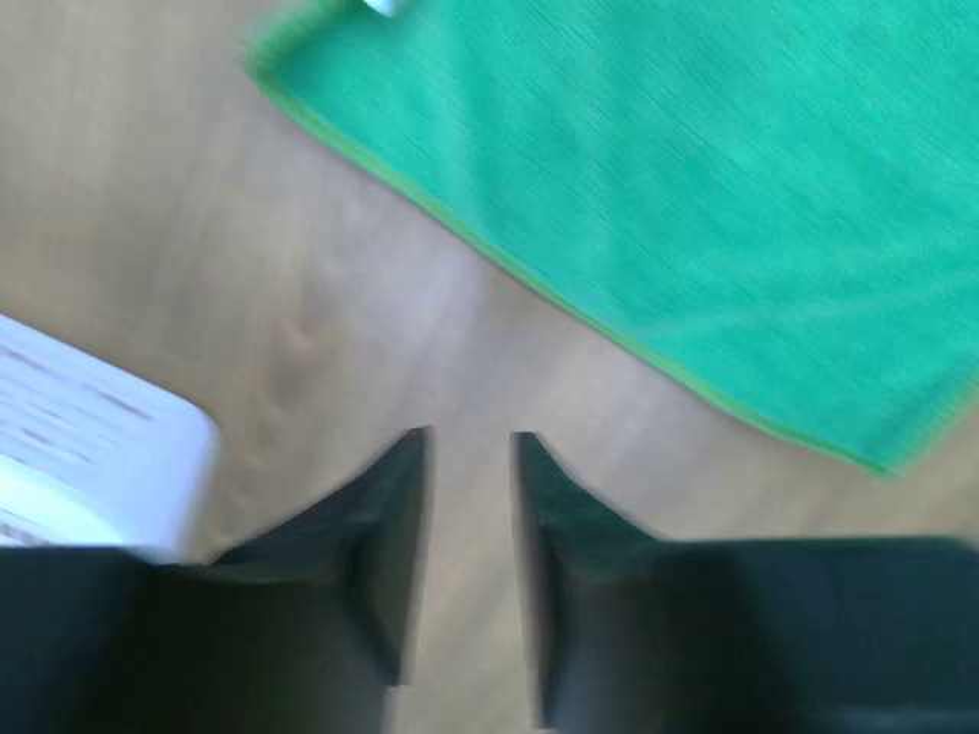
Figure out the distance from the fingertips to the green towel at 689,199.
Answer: approx. 114 mm
